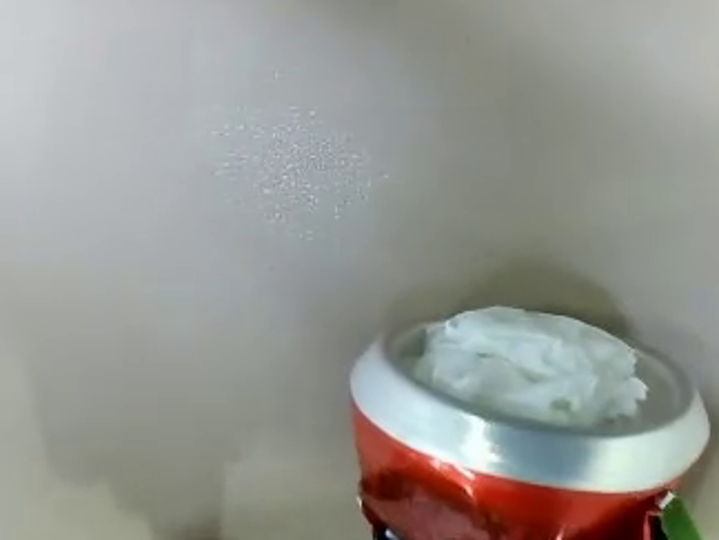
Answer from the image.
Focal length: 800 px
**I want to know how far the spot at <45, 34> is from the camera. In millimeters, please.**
123

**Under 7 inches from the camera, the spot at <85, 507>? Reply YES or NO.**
YES

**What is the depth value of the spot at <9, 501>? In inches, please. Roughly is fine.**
6

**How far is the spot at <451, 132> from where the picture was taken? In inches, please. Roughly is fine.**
5

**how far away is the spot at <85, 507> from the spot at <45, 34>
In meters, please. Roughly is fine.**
0.09

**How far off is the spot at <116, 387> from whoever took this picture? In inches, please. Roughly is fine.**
5

